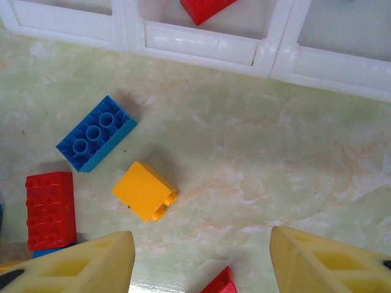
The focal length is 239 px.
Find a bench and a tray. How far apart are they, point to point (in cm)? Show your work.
Bench: at (256, 153), depth ≈ 21.4 cm
Tray: at (202, 45), depth ≈ 19.0 cm
Offset across the image ≈ 10.0 cm
Depth offset = 21.4 - 19.0 = 2.4 cm
Total distance = √(offset across the image² + depth offset²) = √(10.0² + 2.4²) = 10.3 cm
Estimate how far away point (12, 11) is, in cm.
20.6
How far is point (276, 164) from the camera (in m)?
0.211
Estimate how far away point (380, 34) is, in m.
0.218
